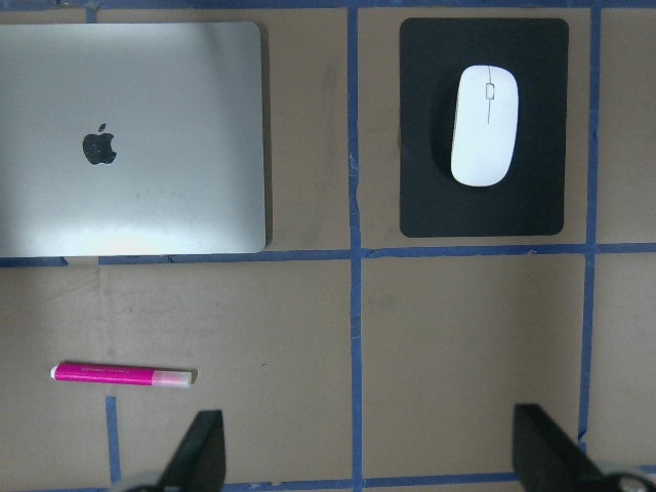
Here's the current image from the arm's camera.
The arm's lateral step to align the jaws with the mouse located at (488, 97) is 13 centimeters right.
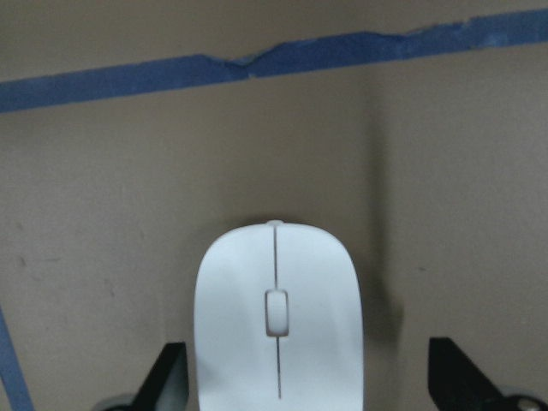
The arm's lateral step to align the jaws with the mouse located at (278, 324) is 1 centimeter left.
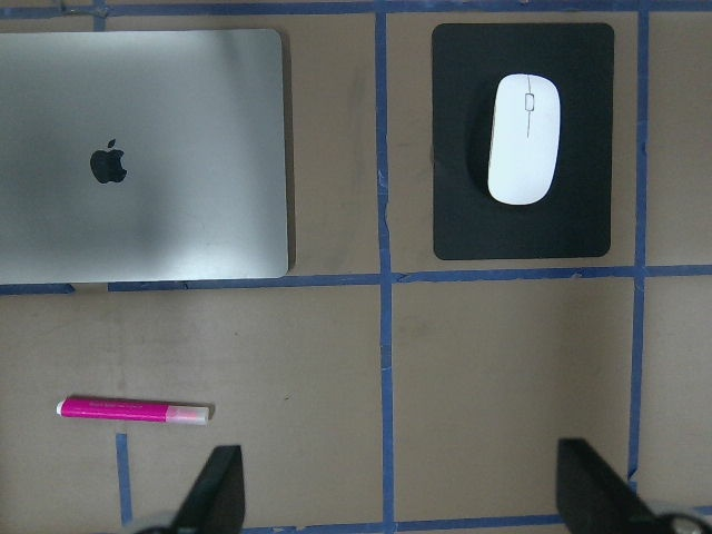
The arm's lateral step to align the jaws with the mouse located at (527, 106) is 13 centimeters right.
